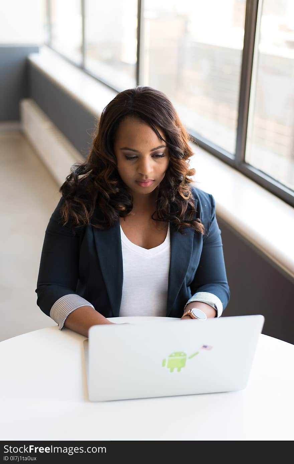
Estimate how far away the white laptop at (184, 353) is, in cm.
98.7
